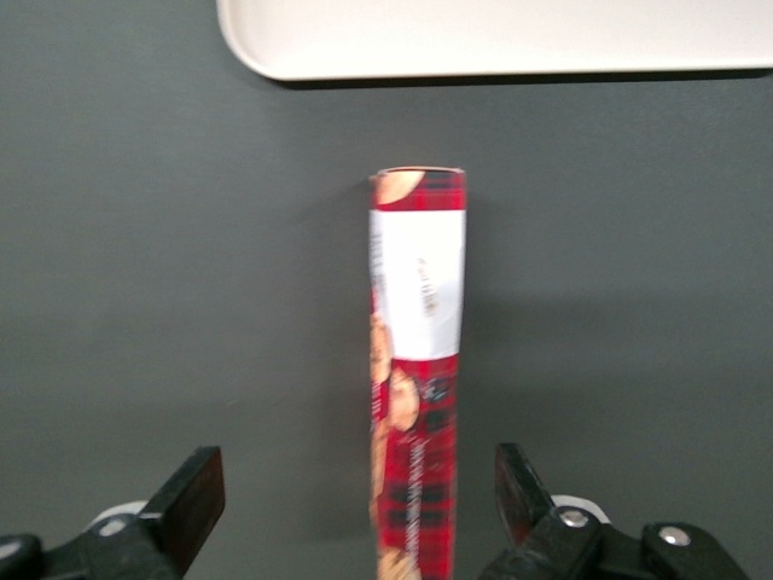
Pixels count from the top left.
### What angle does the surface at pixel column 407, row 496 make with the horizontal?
12°

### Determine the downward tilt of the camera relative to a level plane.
80°

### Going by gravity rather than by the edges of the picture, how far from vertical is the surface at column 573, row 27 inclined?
90°

